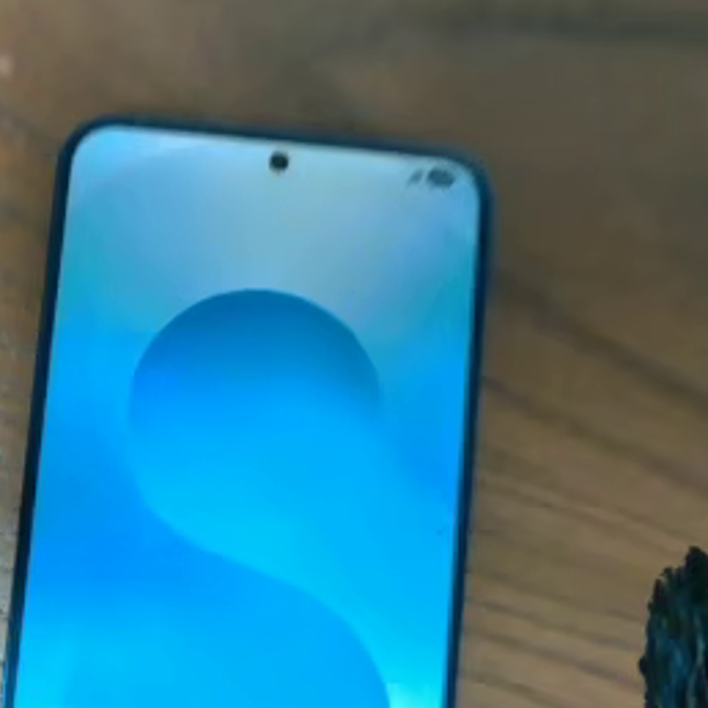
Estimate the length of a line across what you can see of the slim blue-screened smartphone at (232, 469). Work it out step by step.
Physical size: about 7.3 cm
Edge pixels: (31, 453), (466, 488)
Size in pixels = sqrt((466 - 31)^2 + (488 - 453)^2) = 436 px
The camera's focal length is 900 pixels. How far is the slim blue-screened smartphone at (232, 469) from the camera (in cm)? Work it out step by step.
Distance from the camera = focal length * physical size / size in pixels = 900 * 7.3 / 436 = 15.1 cm
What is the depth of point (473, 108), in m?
0.168
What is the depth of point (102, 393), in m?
0.149
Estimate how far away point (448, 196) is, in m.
0.155
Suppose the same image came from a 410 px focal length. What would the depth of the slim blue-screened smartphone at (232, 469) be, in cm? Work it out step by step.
Distance from the camera = focal length * physical size / size in pixels = 410 * 7.3 / 436 = 6.9 cm
